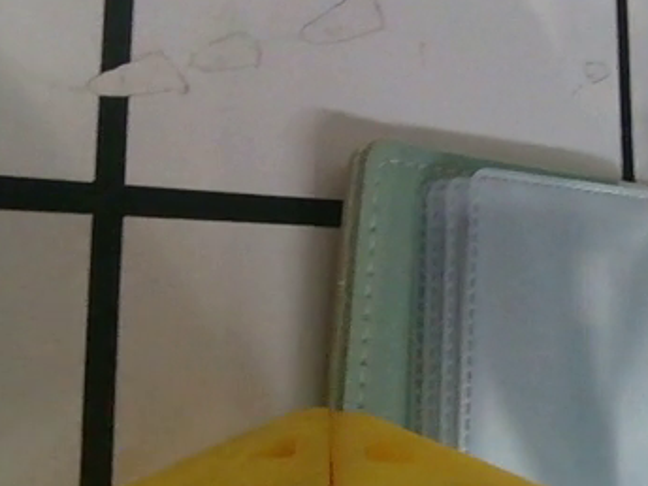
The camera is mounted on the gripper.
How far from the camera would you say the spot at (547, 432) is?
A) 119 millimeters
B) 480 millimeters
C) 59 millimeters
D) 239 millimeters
A)
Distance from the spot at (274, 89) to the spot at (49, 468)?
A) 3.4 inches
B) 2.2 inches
B)
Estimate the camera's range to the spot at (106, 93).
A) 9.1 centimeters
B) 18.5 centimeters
A)
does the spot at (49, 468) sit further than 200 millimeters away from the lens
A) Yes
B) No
B)
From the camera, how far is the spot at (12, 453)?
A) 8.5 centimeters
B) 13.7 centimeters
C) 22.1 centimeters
A)
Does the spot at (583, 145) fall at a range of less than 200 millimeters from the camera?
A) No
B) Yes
B)
